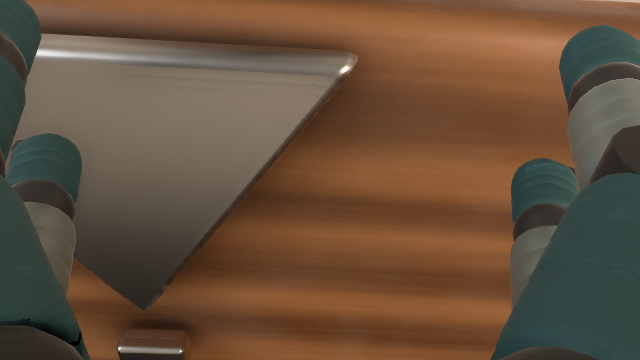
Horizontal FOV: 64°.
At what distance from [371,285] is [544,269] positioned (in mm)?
192

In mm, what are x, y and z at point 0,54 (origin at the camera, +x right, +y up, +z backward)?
(-58, 23, -92)

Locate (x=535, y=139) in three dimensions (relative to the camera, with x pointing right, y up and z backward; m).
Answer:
(0.082, 0.015, -0.194)

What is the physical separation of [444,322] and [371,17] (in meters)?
0.170

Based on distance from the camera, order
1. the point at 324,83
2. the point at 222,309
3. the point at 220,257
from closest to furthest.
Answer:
the point at 324,83 → the point at 220,257 → the point at 222,309

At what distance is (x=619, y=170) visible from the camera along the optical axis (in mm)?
72

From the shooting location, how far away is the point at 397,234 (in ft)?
0.746

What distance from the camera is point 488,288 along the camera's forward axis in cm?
25.1

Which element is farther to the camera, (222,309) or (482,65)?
(222,309)

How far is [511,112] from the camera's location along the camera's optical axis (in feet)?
0.612

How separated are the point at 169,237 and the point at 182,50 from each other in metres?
0.081

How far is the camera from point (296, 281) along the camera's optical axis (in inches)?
9.79

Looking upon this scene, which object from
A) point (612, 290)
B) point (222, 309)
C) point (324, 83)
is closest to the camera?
point (612, 290)

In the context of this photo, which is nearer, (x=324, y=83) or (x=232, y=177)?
(x=324, y=83)

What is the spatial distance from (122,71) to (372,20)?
0.082m

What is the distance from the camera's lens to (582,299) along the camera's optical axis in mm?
52

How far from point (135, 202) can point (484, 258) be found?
0.508ft

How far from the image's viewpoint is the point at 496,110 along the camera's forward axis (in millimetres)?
186

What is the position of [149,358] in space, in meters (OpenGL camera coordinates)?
(-0.086, -0.090, -0.258)

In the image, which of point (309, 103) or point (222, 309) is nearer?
point (309, 103)

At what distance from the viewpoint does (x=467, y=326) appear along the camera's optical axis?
0.272 meters

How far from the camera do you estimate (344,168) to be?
0.668 ft

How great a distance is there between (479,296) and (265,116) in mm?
152
